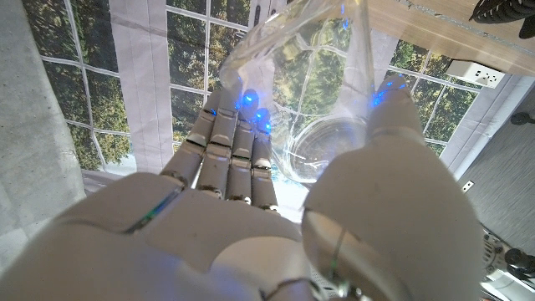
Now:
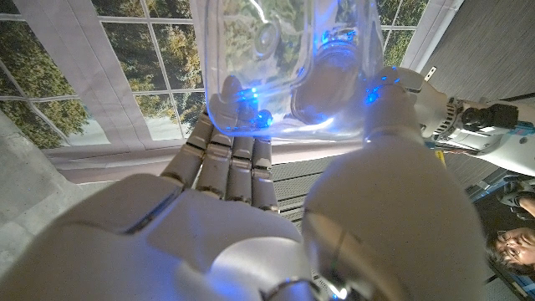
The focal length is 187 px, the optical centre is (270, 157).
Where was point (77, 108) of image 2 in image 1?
[124, 143]
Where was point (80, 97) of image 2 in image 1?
[131, 135]
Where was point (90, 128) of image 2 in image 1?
[127, 161]
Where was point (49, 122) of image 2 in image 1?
[99, 149]
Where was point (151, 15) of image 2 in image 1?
[209, 89]
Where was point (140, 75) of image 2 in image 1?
[184, 130]
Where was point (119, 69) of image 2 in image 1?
[170, 122]
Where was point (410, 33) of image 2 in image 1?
[441, 147]
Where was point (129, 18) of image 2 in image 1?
[192, 89]
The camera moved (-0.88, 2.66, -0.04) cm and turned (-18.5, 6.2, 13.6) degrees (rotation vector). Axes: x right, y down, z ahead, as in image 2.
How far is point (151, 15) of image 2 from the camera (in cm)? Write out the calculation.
Match in image 1: (209, 89)
Lens distortion: small, but non-square pixels can throw off triangulation
Estimated depth ≈ 51.3 cm
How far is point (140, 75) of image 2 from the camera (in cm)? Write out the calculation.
Match in image 1: (184, 130)
Lens distortion: small, but non-square pixels can throw off triangulation
Estimated depth ≈ 60.2 cm
